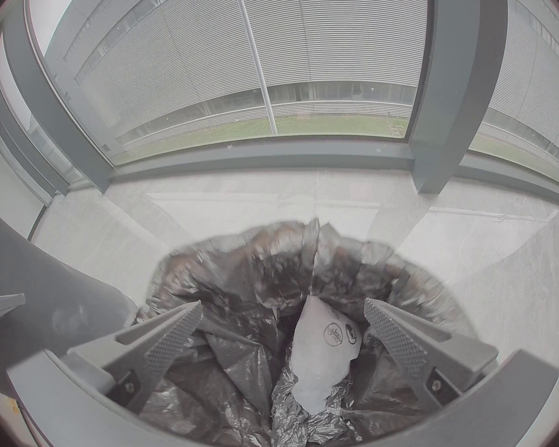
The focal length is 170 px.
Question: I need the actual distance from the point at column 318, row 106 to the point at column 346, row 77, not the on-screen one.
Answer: Approximately 104 mm.

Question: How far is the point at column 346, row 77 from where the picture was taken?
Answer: Approximately 313 mm.

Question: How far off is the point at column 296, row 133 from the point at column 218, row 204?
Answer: Approximately 309 mm.

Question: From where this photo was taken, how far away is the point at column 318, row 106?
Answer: Approximately 393 mm.

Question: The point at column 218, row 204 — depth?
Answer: Approximately 470 mm.

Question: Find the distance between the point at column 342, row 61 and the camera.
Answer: Approximately 284 mm.

